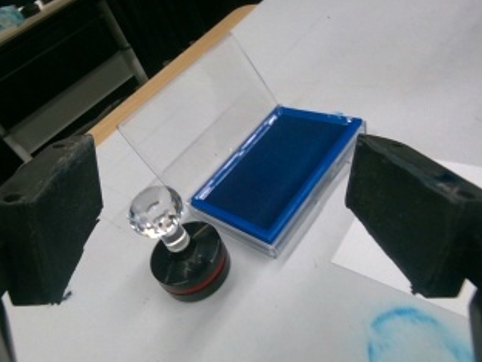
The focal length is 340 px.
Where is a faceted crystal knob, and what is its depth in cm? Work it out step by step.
Pixel: (155, 208)
Opposite edges: (152, 237), (177, 192)
Span in the image = sqrt((177 - 152)**2 + (237 - 192)**2) = 51 px
True span ~ 3.0 cm
Depth = focal length * true span / span in the image = 340 * 3.0 / 51 = 20.0 cm
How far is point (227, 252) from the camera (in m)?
0.238
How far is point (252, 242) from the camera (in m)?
0.234
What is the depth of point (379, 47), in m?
0.364
